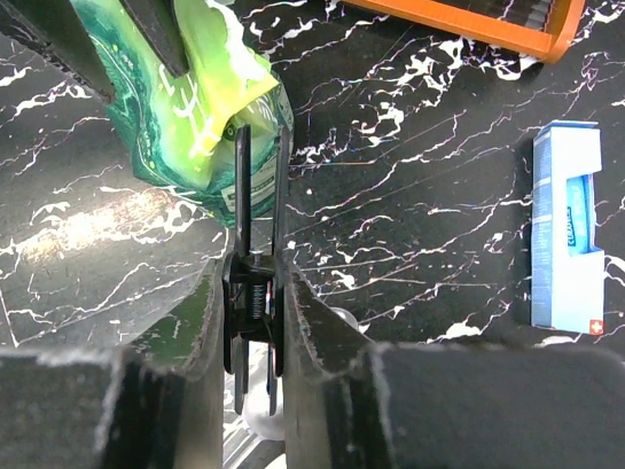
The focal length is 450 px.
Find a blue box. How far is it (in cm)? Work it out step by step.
Pixel: (568, 274)
Endpoints: (567, 122), (567, 330)
Size in pixels = 330 - 122 = 208 px
Physical size: about 16.5 cm
Distance from the camera = focal length * physical size / size in pixels = 450 * 16.5 / 208 = 35.7 cm
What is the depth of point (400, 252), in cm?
37.9
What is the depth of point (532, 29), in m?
0.38
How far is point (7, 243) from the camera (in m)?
0.41
